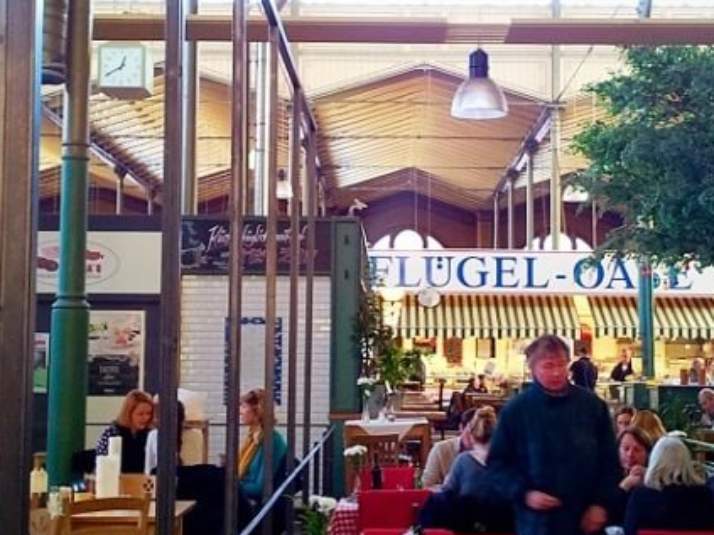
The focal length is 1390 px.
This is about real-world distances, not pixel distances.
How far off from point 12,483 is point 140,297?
9.78m

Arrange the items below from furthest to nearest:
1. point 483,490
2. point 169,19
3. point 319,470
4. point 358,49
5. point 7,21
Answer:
point 358,49, point 319,470, point 483,490, point 169,19, point 7,21

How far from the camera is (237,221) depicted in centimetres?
535

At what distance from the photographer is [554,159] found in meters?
23.4

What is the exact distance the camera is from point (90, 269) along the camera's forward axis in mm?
12256

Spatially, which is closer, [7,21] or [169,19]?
[7,21]

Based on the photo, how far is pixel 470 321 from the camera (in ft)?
87.6

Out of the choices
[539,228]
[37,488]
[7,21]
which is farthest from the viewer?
[539,228]

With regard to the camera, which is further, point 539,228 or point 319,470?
point 539,228

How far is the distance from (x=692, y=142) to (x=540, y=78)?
265 inches

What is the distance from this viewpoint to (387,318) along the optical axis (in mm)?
26411

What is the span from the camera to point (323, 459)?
468 inches

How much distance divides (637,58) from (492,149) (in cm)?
1310

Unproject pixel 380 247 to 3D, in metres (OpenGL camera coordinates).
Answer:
(0.47, 0.40, -27.54)

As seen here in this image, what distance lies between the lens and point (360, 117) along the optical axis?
26334 mm

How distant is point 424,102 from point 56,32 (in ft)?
54.3

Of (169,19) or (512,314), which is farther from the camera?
(512,314)

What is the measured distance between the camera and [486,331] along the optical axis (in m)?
26.4

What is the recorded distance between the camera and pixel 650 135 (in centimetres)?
1647

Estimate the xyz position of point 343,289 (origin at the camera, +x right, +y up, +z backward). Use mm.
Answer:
(-124, -201, -12778)

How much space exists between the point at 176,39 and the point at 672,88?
13295 mm

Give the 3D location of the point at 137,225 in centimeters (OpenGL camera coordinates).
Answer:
(-196, 38, -1241)

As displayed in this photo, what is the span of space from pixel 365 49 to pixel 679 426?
365 inches
